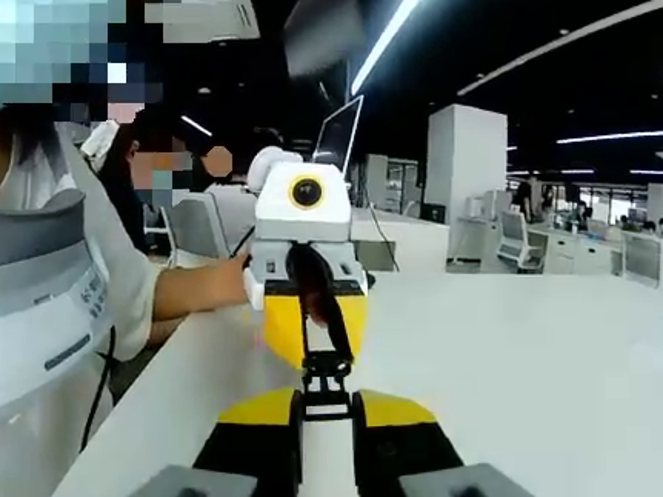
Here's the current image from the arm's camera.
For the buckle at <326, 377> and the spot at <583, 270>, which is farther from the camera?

The spot at <583, 270>

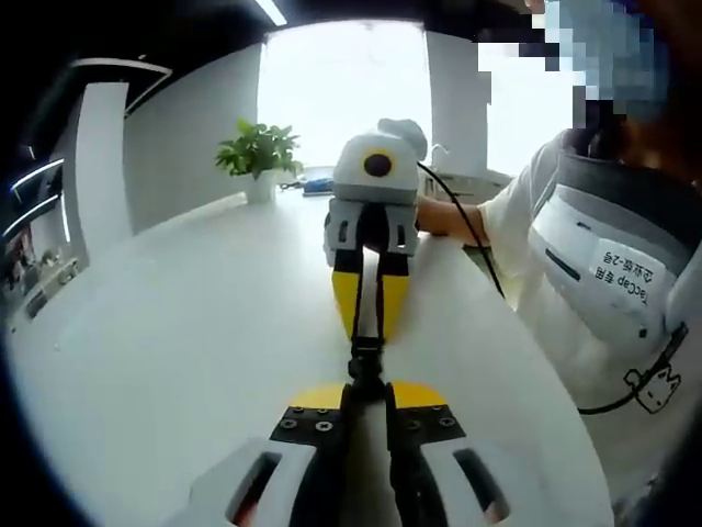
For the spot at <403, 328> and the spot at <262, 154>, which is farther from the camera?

The spot at <262, 154>

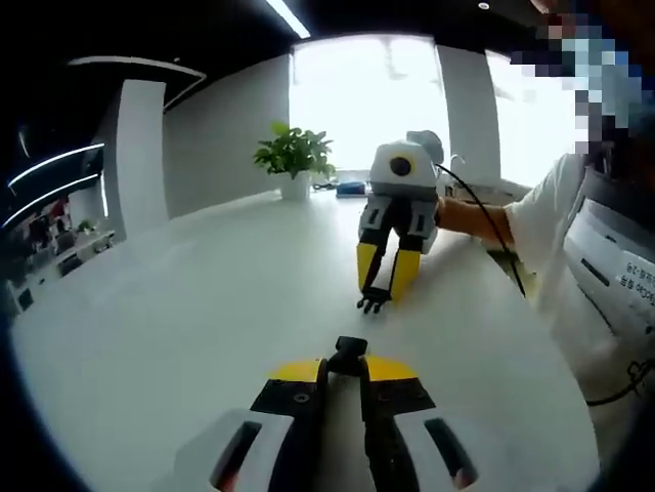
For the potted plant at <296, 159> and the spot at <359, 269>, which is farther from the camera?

The potted plant at <296, 159>

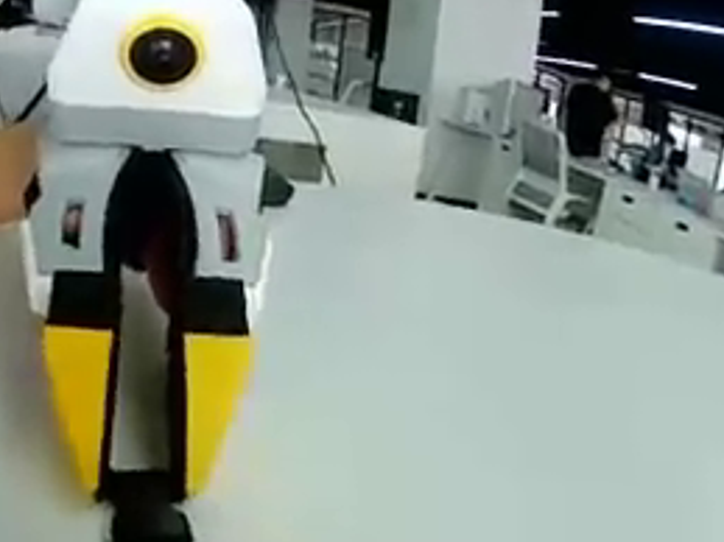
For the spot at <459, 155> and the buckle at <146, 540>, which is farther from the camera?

The spot at <459, 155>

